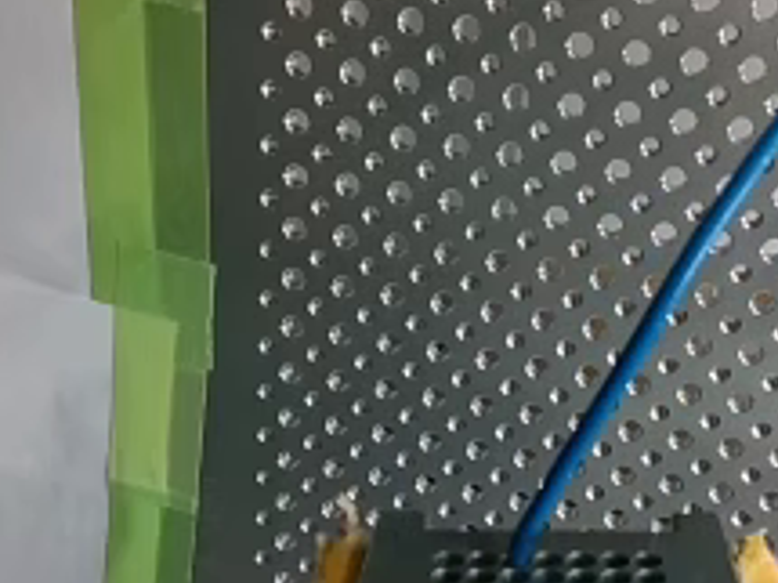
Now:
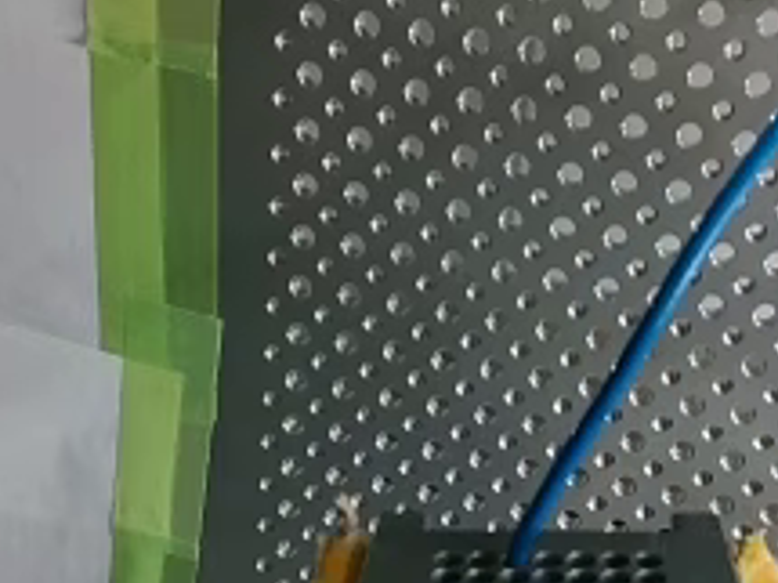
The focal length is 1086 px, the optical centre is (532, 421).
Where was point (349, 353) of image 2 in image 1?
[345, 297]
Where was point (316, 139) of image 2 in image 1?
[307, 73]
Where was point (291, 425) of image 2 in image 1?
[287, 374]
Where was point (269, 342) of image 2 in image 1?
[264, 287]
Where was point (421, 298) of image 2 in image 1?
[419, 240]
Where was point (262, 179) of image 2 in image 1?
[253, 119]
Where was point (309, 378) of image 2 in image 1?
[305, 324]
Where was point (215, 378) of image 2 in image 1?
[209, 326]
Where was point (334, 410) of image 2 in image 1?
[332, 357]
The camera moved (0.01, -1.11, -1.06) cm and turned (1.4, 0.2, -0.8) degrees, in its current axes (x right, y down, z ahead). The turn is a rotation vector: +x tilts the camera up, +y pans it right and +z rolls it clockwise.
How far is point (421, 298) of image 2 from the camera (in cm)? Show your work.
Match in image 1: (419, 240)
Lens distortion: small
With the camera's turn undone = (419, 240) rotated by (-1.4, -0.2, 0.8) degrees = (418, 266)
Parallax in y = 266 − 298 = -32 px
Pixels from centre = 266 − 421 = -155 px
Depth = (focal length × move down − pixels from centre × move ahead) ÷ parallax = (1086 × (-1.11) − (-155) × (-1.06)) ÷ (-32) = (-1205.46 − 164.3) ÷ (-32) = -1369.76 ÷ (-32) = 42.8 cm
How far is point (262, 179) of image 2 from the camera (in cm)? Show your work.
Match in image 1: (253, 119)
Lens distortion: small
With the camera's turn undone = (253, 119) rotated by (-1.4, -0.2, 0.8) degrees = (255, 143)
Parallax in y = 143 − 179 = -36 px
Pixels from centre = 143 − 421 = -278 px
Depth = (focal length × move down − pixels from centre × move ahead) ÷ parallax = (1086 × (-1.11) − (-278) × (-1.06)) ÷ (-36) = (-1205.46 − 294.68) ÷ (-36) = -1500.14 ÷ (-36) = 41.7 cm
